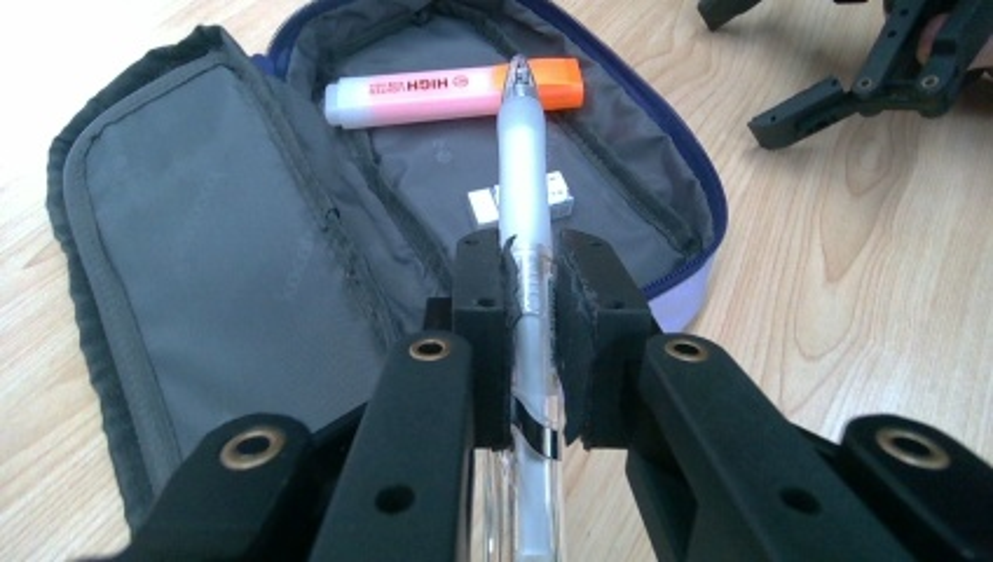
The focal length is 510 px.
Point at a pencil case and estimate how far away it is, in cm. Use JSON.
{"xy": [261, 228], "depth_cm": 18.8}
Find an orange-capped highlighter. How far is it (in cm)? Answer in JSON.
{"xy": [380, 99], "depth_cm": 23.2}
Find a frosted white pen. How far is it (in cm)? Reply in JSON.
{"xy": [532, 464], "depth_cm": 8.8}
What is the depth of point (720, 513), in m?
0.053
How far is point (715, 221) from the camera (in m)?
0.188
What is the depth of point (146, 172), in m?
0.203
